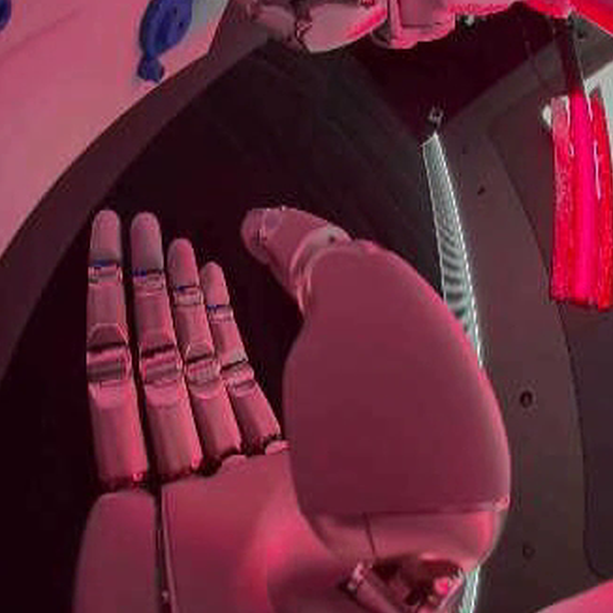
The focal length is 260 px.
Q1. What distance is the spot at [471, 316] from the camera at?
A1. 66.9 in

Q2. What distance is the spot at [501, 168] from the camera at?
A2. 69.0 in

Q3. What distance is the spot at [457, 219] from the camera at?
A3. 82.3 in

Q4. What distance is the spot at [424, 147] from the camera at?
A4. 110.5 in

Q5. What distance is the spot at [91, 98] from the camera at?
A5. 4.9 in

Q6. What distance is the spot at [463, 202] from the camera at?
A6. 81.9 in

